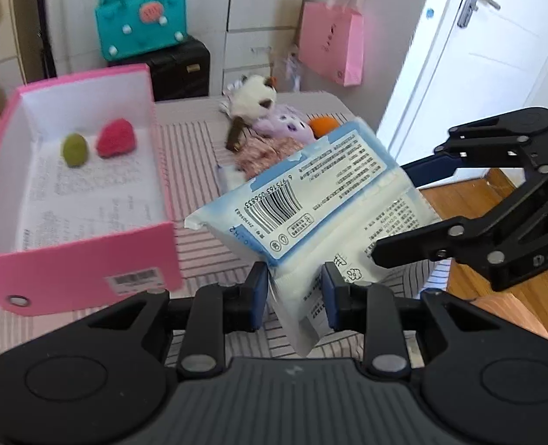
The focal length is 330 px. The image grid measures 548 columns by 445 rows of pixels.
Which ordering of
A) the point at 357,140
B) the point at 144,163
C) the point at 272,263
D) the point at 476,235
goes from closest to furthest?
the point at 476,235
the point at 272,263
the point at 357,140
the point at 144,163

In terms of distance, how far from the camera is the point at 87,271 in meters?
0.23

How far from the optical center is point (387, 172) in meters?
0.20

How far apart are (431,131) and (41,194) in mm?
1261

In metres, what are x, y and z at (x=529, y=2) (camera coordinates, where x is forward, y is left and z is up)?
(0.723, -0.966, 0.813)

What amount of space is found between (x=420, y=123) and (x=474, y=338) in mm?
1198

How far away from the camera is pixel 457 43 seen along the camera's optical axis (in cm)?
82.4

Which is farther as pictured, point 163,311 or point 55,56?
point 55,56

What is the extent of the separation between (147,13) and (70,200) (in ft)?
2.45

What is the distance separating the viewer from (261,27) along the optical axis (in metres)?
1.21

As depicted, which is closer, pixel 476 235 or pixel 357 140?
pixel 476 235

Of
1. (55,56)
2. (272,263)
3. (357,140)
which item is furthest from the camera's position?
(55,56)

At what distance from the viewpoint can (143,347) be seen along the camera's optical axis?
68mm

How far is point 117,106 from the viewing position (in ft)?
1.35

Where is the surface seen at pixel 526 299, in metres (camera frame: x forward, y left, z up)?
(1.097, -1.111, -0.375)

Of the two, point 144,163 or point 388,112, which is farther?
point 388,112

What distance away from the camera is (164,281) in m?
0.29

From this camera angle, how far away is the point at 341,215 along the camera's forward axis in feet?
0.60

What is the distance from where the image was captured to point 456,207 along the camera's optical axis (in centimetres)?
142.5

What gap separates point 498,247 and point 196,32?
1.30m

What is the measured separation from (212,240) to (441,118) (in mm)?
1110

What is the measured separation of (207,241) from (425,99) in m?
0.98

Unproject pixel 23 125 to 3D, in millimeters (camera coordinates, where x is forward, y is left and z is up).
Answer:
(343, 357, 125)
